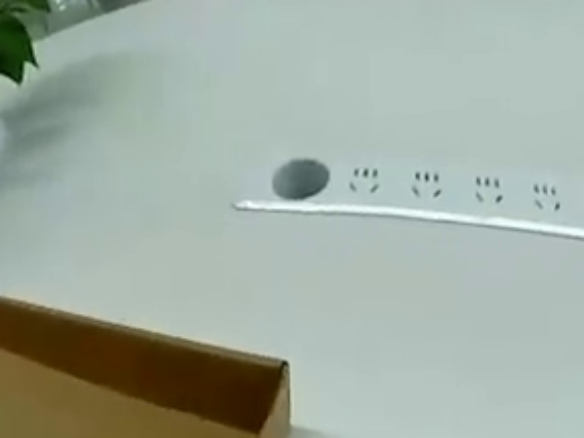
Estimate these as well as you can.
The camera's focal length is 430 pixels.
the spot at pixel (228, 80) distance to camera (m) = 0.44
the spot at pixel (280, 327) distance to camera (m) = 0.23
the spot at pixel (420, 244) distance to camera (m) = 0.25
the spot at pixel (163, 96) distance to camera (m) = 0.45
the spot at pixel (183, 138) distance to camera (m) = 0.38
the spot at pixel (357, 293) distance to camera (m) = 0.23
